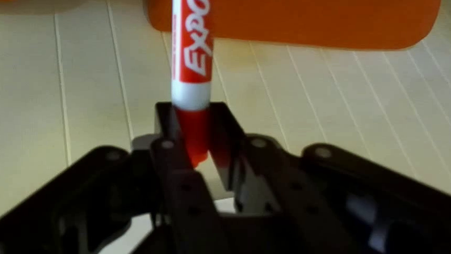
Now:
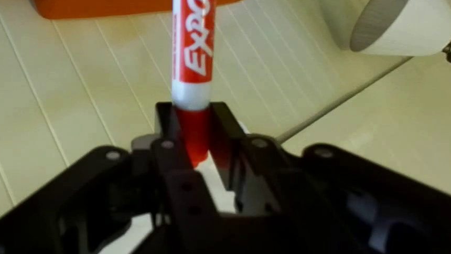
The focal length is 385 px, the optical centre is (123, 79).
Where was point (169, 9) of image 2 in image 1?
[301, 42]
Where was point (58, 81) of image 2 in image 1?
[153, 91]
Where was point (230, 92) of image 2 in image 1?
[369, 152]
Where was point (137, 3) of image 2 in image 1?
[260, 28]
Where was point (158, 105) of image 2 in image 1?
on the gripper
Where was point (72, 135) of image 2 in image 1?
hidden
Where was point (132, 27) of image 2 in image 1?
[251, 54]
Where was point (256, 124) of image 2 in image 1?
hidden
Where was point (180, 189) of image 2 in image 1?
on the gripper
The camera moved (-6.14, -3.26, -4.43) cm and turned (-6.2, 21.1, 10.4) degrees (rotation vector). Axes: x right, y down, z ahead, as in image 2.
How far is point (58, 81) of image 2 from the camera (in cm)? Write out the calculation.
Match in image 1: (153, 91)
Lens distortion: small
Without the rotation = (153, 91) rotated by (6.2, -21.1, -10.4) degrees = (6, 56)
Parallax in x = 6 - 58 = -52 px
Pixels from centre = 6 - 123 = -117 px
Depth = (focal length * move right - pixels from centre * move ahead) / parallax = (385 * (-6.14) - (-117) * (-4.43)) / (-52) = (-2363.9 - 518.31) / (-52) = -2882.21 / (-52) = 55.4 cm
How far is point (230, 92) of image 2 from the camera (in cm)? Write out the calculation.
Match in image 1: (369, 152)
Lens distortion: small
Without the rotation = (369, 152) rotated by (6.2, -21.1, -10.4) degrees = (204, 75)
Parallax in x = 204 - 230 = -26 px
Pixels from centre = 204 - 123 = 81 px
Depth = (focal length * move right - pixels from centre * move ahead) / parallax = (385 * (-6.14) - 81 * (-4.43)) / (-26) = (-2363.9 - (-358.83)) / (-26) = -2005.07 / (-26) = 77.1 cm
